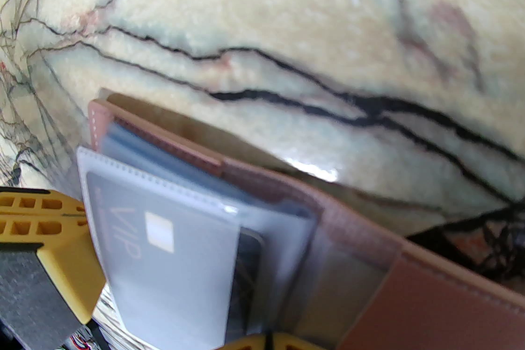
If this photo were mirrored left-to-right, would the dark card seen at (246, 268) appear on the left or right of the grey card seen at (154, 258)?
left

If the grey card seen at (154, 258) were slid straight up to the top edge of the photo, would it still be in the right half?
no

